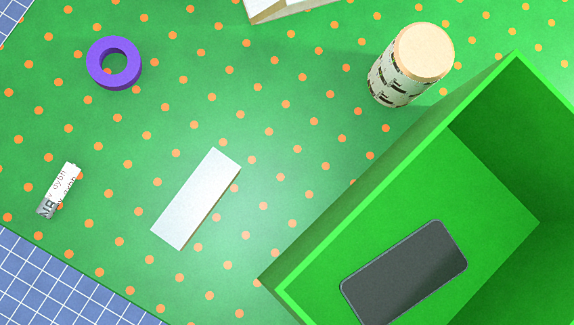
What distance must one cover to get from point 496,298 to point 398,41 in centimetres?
29.9

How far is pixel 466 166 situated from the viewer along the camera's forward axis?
29.65 inches

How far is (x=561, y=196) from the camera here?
26.26 inches

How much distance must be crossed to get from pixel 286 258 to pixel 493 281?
0.263m

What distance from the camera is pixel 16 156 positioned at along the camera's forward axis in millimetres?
697

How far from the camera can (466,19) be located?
0.784m

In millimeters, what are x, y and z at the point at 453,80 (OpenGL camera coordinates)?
(208, 103, -771)

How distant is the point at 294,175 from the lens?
73.0 centimetres

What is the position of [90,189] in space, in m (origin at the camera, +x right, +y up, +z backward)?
(-0.224, -0.030, -0.701)

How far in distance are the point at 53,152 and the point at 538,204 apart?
1.855 ft

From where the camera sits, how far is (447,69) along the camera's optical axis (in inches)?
25.26

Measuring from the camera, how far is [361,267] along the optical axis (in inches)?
28.13

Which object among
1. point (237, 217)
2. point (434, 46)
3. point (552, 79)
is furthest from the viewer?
point (552, 79)

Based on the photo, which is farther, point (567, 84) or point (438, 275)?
point (567, 84)

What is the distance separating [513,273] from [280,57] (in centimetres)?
36.9

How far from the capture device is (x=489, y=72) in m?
0.560

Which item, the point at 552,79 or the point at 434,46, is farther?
the point at 552,79

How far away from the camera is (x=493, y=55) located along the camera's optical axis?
78.2 centimetres

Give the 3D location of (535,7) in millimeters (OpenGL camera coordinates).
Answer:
(323, 202, -798)

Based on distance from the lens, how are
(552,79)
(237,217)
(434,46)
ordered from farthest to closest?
(552,79) → (237,217) → (434,46)

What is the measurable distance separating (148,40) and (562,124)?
46.4cm

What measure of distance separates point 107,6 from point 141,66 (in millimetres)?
87
